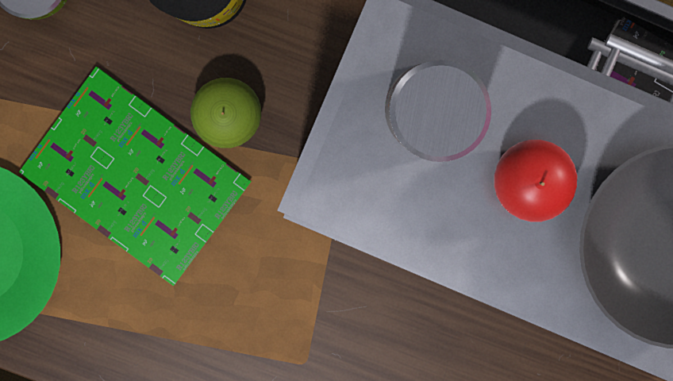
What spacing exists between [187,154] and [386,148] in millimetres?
457

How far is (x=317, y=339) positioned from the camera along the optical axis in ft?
5.052

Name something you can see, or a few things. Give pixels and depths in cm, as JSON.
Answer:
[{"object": "can", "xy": [438, 110], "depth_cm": 99.4}]

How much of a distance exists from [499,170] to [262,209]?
1.667ft

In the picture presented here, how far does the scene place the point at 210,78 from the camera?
1519 mm

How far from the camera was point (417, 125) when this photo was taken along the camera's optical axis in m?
0.995

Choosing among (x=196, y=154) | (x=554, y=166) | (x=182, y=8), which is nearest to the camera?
(x=554, y=166)

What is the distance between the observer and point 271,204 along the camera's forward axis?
60.19 inches

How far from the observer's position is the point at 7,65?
1.518m

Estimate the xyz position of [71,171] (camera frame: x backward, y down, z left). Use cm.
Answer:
(-151.7, -2.1, 29.2)

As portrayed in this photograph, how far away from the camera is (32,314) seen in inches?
59.87

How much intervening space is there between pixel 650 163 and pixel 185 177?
60.1 cm

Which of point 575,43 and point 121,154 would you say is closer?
point 575,43

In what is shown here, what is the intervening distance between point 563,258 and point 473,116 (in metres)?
0.181

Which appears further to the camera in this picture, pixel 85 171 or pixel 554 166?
pixel 85 171

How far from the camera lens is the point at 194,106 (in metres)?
1.469

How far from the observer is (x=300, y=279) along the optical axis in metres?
1.535

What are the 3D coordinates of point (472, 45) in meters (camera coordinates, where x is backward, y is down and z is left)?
(-1.100, -0.116, -0.109)
